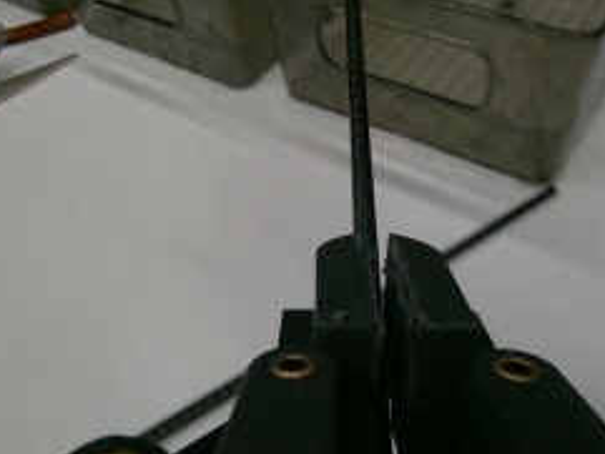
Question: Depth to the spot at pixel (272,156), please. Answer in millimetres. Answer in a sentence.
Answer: Measured from the camera, the spot at pixel (272,156) is 275 millimetres away.

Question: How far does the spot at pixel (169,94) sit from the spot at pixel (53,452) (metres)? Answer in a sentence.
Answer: Measured in 3D, the distance from the spot at pixel (53,452) to the spot at pixel (169,94) is 0.201 metres.

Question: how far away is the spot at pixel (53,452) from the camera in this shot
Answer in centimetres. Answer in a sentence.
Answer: Looking through the camera, the spot at pixel (53,452) is about 19.9 centimetres away.

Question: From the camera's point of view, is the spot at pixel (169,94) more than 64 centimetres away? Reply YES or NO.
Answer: NO

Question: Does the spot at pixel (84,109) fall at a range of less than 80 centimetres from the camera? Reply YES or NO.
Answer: YES

